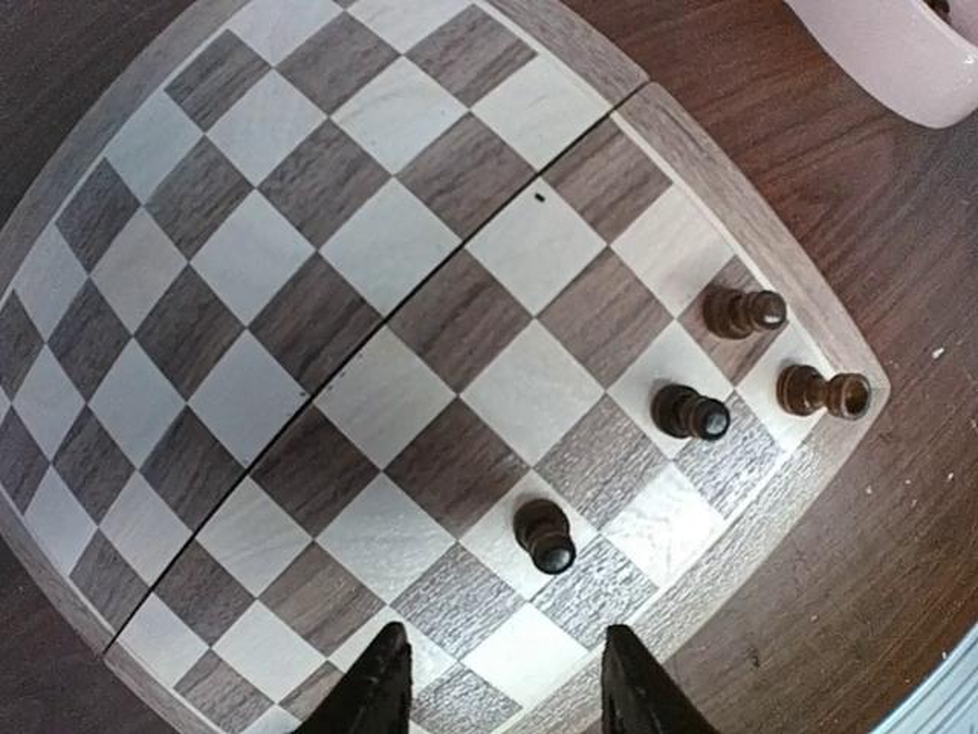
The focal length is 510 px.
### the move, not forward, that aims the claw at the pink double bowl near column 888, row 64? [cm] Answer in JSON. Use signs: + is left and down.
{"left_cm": -17.2, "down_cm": -15.3}

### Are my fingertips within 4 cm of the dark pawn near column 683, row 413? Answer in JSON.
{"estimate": false}

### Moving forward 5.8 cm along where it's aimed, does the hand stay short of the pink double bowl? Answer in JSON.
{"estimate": true}

